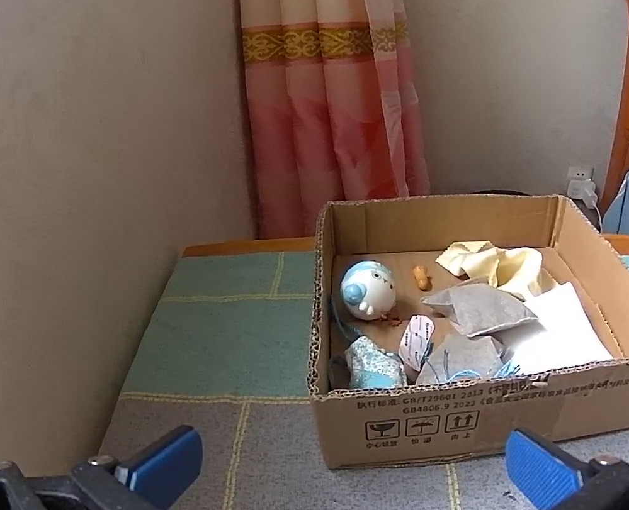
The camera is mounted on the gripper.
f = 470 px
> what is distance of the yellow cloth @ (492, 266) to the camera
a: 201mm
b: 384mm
b
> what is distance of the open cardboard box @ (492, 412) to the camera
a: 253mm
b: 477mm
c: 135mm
a
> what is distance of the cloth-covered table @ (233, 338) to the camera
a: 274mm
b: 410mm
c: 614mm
b
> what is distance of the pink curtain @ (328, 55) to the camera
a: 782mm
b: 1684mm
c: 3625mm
a
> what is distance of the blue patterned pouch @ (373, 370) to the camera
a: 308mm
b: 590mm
a
